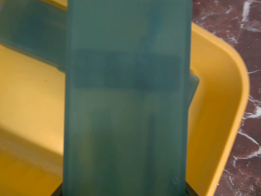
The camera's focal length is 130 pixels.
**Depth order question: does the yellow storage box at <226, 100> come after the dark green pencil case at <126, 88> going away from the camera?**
yes

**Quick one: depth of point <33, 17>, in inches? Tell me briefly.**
The camera is separated from point <33, 17> by 6.6 in.

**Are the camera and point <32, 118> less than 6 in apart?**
no

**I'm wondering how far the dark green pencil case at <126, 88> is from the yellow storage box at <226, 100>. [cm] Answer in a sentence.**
A straight line from the yellow storage box at <226, 100> to the dark green pencil case at <126, 88> would be 15.6 cm long.

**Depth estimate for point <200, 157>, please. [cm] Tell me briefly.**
The z-distance from the camera to point <200, 157> is 17.8 cm.

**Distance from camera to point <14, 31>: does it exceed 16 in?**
no

